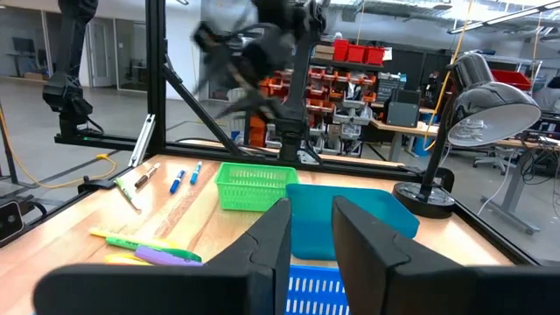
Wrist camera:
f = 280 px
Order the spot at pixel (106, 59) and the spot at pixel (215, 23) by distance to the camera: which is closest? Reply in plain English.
Between the spot at pixel (106, 59) and the spot at pixel (215, 23), the one closer to the camera is the spot at pixel (215, 23).
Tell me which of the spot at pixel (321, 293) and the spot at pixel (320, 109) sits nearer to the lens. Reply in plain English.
Comparing how far the spot at pixel (321, 293) and the spot at pixel (320, 109) are from the camera, the nearer is the spot at pixel (321, 293).
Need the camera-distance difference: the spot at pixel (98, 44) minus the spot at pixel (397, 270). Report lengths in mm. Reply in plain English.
The offset in depth of the spot at pixel (98, 44) relative to the spot at pixel (397, 270) is 4366 mm.
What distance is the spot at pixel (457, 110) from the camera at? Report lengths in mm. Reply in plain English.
From where the picture was taken, the spot at pixel (457, 110) is about 447 mm away.
